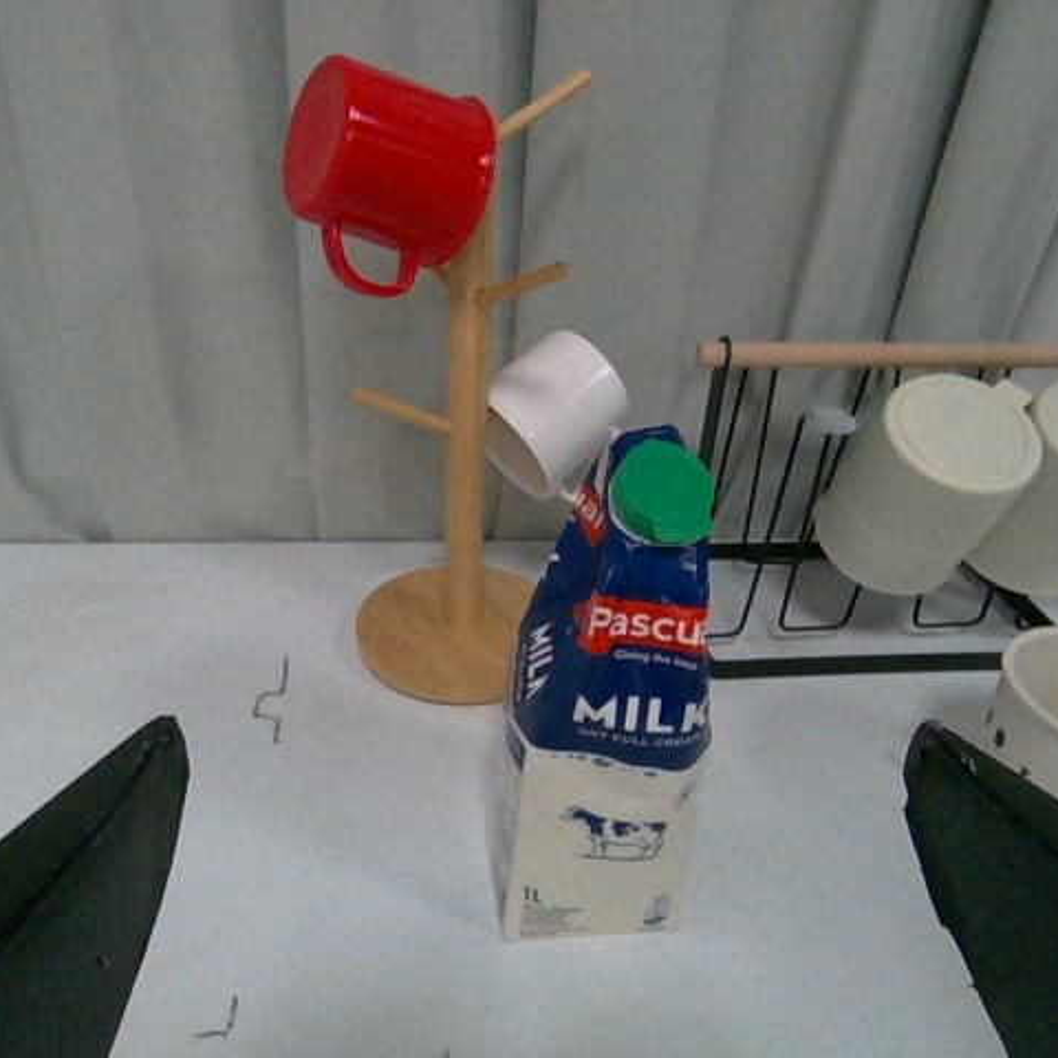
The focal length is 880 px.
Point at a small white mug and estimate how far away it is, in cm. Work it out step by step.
Pixel: (560, 397)
Opposite edges: (501, 469), (598, 353)
Size in pixels = √((598 - 501)² + (469 - 353)²) = 151 px
Physical size ≈ 8.5 cm
Depth = focal length × physical size / size in pixels = 880 × 8.5 / 151 = 49.5 cm
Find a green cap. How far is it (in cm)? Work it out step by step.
Pixel: (662, 486)
Opposite edges: (611, 491), (713, 491)
Size in pixels = 713 - 611 = 102 px
Physical size ≈ 3.0 cm
Depth = focal length × physical size / size in pixels = 880 × 3.0 / 102 = 25.9 cm
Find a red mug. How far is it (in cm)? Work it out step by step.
Pixel: (389, 155)
Opposite edges: (348, 286), (413, 83)
Size in pixels = √((413 - 348)² + (286 - 83)²) = 213 px
Physical size ≈ 8.4 cm
Depth = focal length × physical size / size in pixels = 880 × 8.4 / 213 = 34.7 cm
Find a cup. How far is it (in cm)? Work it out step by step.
Pixel: (931, 472)
Opposite edges: (845, 574), (1006, 381)
Size in pixels = √((1006 - 845)² + (574 - 381)²) = 251 px
Physical size ≈ 12.7 cm
Depth = focal length × physical size / size in pixels = 880 × 12.7 / 251 = 44.5 cm
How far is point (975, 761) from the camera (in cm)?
9.0
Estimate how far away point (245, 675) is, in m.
0.506
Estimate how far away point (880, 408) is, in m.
0.438
